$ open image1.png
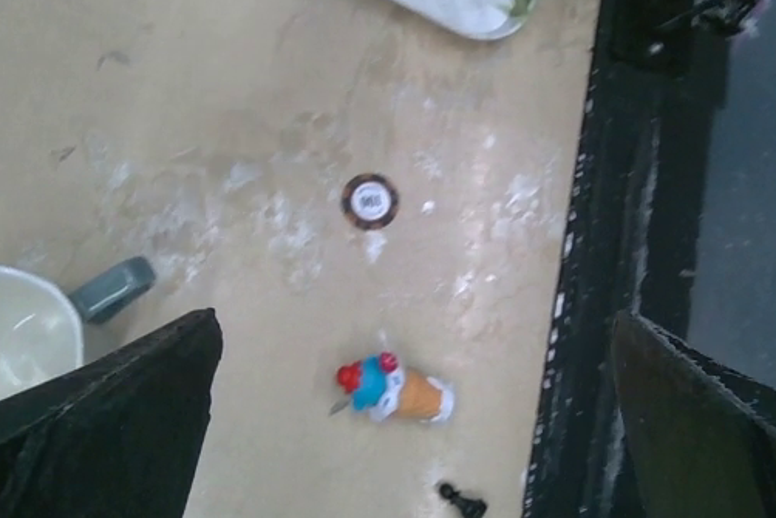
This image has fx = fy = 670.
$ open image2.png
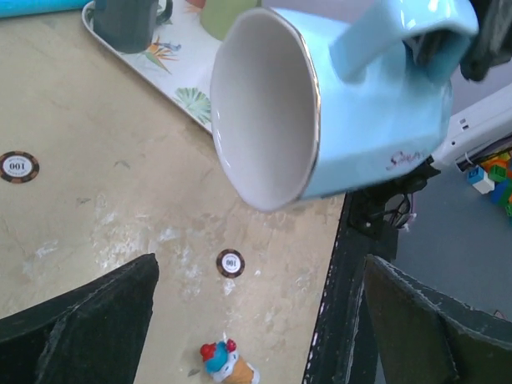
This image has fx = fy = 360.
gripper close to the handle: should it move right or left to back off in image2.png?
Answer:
left
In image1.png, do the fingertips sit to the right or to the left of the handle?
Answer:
right
